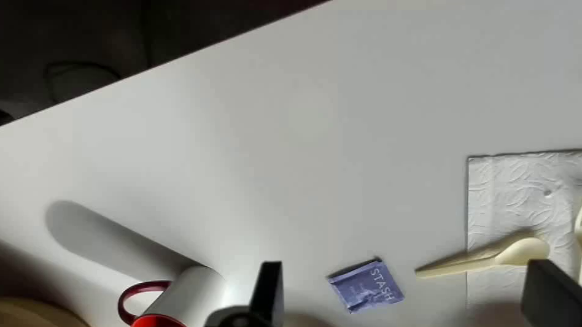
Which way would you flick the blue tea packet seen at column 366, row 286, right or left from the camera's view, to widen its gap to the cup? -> Right.
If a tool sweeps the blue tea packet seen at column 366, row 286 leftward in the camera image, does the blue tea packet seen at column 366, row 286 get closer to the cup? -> Yes.
